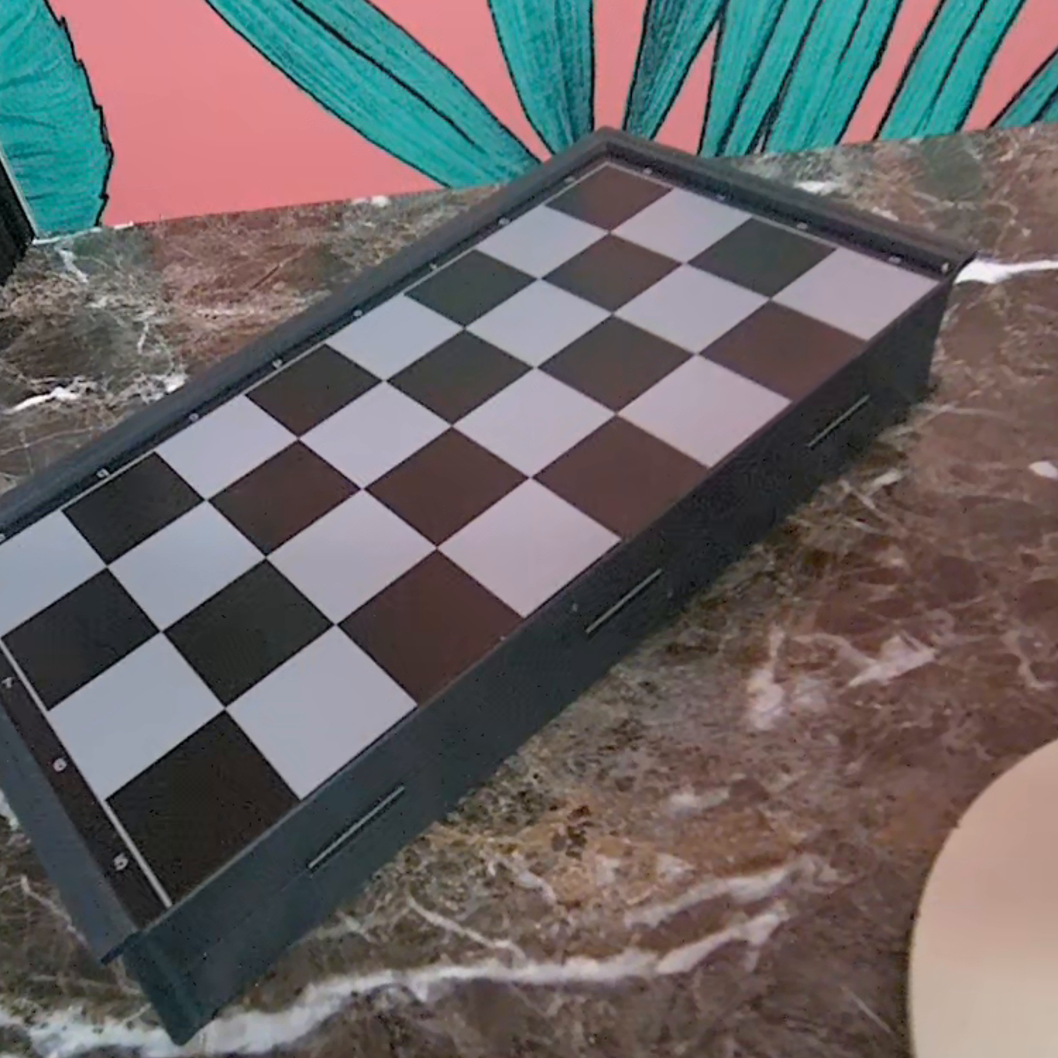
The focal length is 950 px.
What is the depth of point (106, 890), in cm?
16.3
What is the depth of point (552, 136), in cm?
39.6
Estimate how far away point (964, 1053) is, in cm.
15.6
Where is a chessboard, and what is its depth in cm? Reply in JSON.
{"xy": [220, 615], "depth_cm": 20.2}
